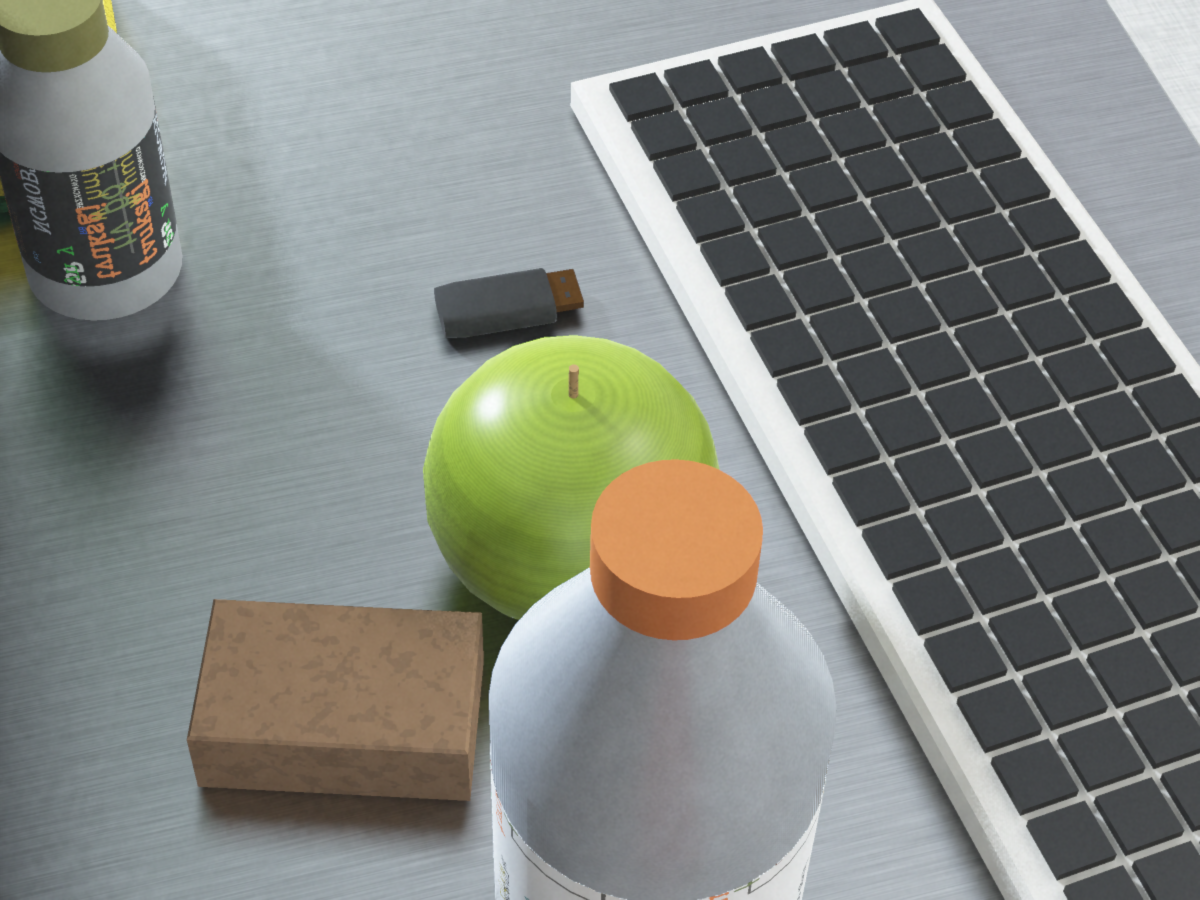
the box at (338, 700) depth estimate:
546 millimetres.
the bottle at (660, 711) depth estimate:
392 millimetres.
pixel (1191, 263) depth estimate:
681 millimetres.
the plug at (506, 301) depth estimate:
653 millimetres.
